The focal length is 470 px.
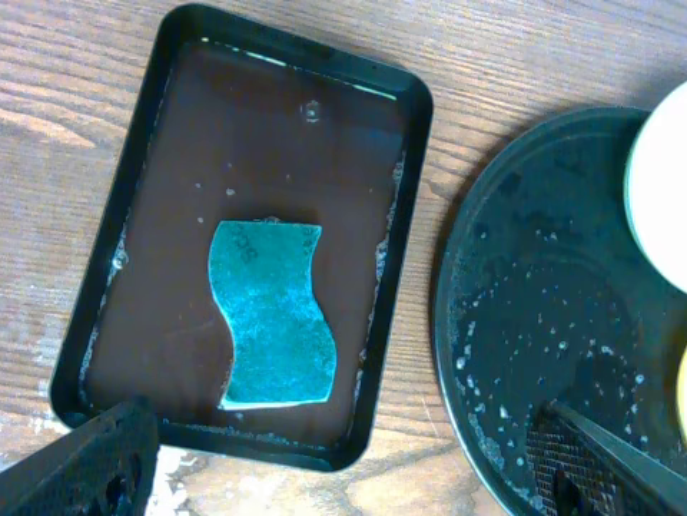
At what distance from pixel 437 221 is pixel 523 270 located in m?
0.077

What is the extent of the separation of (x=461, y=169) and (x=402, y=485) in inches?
9.40

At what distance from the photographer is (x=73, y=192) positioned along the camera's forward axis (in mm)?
304

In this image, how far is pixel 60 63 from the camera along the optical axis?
312 millimetres

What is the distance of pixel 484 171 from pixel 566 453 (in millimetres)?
300

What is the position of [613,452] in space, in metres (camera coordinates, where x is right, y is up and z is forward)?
(0.042, -0.030, 0.071)

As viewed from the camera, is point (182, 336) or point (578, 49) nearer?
point (182, 336)

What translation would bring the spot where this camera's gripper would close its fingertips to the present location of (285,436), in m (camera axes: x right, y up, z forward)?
(-0.038, -0.085, 0.214)

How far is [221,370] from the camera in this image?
30.5 centimetres

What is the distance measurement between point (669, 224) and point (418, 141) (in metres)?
0.228

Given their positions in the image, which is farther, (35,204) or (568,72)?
(568,72)

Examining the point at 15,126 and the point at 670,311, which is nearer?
the point at 15,126

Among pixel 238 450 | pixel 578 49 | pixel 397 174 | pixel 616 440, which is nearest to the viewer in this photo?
pixel 616 440

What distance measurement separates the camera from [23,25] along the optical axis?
0.309m

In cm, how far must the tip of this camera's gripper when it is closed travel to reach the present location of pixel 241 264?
22.0

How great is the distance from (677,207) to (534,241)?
0.136 meters

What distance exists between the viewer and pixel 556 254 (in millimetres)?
367

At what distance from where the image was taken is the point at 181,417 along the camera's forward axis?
296mm

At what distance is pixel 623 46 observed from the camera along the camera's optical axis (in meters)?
0.416

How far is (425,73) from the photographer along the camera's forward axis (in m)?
0.369

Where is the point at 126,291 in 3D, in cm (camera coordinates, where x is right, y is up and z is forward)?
(-13.9, -2.2, 29.8)

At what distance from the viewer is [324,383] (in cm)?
30.6

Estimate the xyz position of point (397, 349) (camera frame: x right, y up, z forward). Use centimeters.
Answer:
(3.9, -6.6, 33.8)

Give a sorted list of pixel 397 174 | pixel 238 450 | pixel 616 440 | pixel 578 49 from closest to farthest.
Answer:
1. pixel 616 440
2. pixel 238 450
3. pixel 397 174
4. pixel 578 49

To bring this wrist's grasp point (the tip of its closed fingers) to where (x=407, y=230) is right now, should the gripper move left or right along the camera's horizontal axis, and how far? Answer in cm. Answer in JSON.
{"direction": "right", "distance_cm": 4.5}

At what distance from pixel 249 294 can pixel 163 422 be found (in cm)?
9.6

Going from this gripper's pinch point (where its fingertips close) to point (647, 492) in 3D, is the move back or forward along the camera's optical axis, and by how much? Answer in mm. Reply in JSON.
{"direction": "back", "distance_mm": 33}
